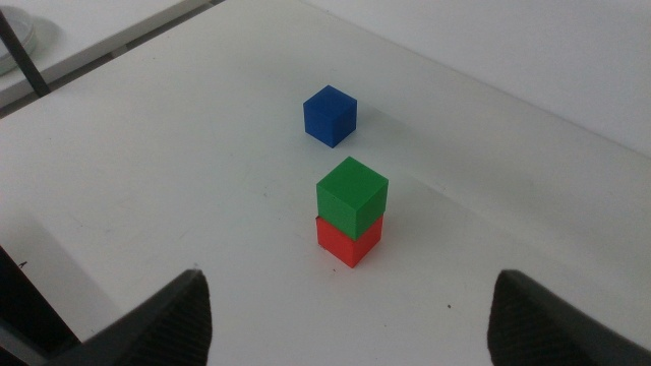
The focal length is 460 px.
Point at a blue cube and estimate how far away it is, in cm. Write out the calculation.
Location: (331, 114)
Opposite edges: (315, 138), (343, 93)
Size in the image = sqrt((343 - 315)**2 + (138 - 93)**2) = 53 px
True size ~ 6.8 cm
Distance from the camera = focal length * true size / size in the image = 460 * 6.8 / 53 = 59.0 cm
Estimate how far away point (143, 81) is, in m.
0.690
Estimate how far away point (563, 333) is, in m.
0.086
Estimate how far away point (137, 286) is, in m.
0.482
